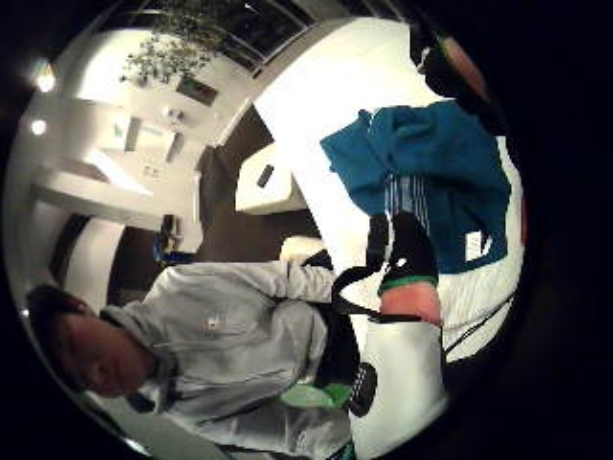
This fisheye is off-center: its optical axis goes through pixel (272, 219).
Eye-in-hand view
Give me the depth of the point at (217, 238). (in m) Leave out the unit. 1.938
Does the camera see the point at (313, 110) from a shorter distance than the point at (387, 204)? no
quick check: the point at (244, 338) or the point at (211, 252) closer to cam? point at (244, 338)
